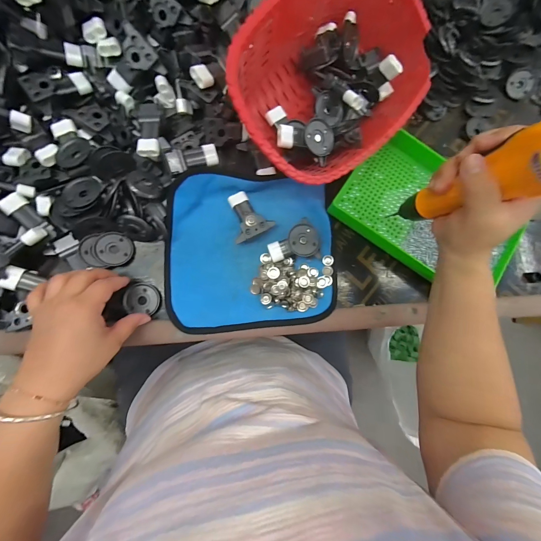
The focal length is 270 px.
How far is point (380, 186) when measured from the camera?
1.262 feet

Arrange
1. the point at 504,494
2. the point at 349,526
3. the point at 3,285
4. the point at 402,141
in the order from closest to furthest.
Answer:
the point at 349,526 < the point at 504,494 < the point at 3,285 < the point at 402,141

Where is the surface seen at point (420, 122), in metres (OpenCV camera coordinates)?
(0.232, -0.229, 0.419)

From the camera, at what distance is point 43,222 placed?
1.063ft

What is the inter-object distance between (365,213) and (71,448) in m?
0.814

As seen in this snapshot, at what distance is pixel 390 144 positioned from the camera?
0.391 metres

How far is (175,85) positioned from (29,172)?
0.669ft

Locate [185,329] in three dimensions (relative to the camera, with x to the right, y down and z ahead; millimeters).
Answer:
(-104, 72, 334)

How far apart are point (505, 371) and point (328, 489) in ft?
0.681

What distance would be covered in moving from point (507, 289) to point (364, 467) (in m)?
0.362

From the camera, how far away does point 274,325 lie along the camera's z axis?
35.1cm

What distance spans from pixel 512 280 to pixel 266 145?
1.372 ft

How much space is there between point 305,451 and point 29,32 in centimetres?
53.2

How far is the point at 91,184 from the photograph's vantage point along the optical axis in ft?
1.082

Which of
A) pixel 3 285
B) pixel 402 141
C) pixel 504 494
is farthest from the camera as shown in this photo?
pixel 402 141

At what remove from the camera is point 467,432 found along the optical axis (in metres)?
0.261

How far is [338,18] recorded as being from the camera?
1.195 feet

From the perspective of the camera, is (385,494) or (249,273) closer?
(385,494)

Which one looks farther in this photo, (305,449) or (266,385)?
(266,385)

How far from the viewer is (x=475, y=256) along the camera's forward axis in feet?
0.757

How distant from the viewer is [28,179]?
1.068 ft

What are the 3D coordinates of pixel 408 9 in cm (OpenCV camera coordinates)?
(17.3, -32.6, 34.0)
